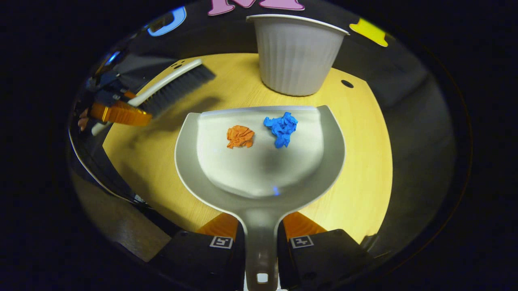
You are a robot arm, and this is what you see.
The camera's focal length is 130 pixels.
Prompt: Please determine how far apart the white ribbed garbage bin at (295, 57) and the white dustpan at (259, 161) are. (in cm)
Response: Roughly 19.9 cm

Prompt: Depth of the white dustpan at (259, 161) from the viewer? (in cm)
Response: Roughly 17.1 cm

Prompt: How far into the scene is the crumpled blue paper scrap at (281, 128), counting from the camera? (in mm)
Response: Roughly 174 mm

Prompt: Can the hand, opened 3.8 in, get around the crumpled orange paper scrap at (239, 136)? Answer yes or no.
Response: Yes

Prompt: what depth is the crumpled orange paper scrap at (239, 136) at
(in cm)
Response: Roughly 17.9 cm

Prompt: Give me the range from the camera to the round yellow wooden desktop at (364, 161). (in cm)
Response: Roughly 18.4 cm

